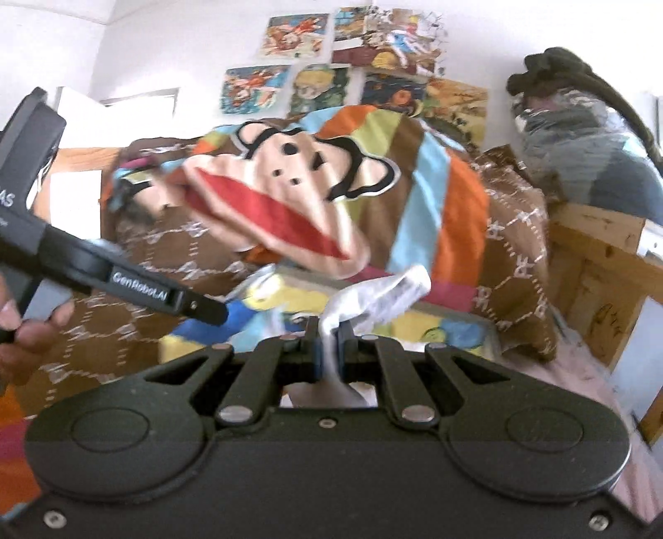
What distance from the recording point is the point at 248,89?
4.412 feet

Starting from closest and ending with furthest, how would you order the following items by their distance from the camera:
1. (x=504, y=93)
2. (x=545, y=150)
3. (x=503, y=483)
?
(x=503, y=483)
(x=545, y=150)
(x=504, y=93)

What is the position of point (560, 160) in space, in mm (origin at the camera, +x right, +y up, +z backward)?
(684, 278, -703)

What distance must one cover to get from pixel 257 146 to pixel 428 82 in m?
0.926

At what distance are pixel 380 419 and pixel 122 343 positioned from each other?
14.56 inches

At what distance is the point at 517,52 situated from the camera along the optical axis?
934 millimetres

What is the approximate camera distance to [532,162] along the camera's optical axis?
2.670 feet

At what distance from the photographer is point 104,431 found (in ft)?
0.135

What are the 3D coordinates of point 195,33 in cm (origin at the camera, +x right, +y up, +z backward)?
(-79.2, 129.8, -136.0)

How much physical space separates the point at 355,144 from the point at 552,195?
2.096 ft

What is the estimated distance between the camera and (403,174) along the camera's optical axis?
52.6 centimetres

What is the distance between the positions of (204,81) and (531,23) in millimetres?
1683

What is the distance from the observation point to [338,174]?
1.706 feet

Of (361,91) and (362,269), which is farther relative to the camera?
(361,91)

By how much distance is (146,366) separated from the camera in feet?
0.947

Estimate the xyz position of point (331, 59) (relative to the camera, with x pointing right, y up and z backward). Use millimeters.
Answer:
(5, 868, -1195)

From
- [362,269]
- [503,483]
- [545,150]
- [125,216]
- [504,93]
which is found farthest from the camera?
[504,93]

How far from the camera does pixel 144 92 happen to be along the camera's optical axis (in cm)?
155.7

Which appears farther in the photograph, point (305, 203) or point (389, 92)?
point (389, 92)

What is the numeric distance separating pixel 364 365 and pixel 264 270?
0.405 m

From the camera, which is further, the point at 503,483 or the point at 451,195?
the point at 451,195

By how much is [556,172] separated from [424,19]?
88.2 centimetres

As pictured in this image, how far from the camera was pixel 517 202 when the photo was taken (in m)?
0.492
